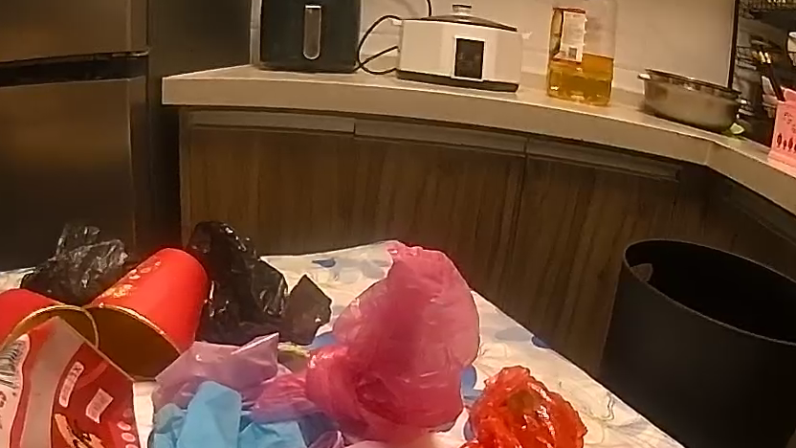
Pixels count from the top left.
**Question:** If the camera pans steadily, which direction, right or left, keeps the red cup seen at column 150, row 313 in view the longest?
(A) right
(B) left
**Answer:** B

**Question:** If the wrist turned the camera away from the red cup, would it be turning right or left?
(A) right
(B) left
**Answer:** A

